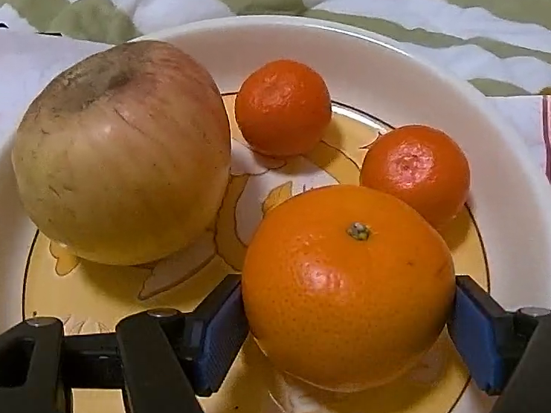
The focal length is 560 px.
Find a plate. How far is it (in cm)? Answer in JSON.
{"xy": [12, 275], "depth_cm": 16.6}
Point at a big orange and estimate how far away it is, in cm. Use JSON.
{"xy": [346, 279], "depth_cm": 11.7}
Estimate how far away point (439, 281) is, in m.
0.12
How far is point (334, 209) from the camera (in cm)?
13.0
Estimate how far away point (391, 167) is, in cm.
18.0
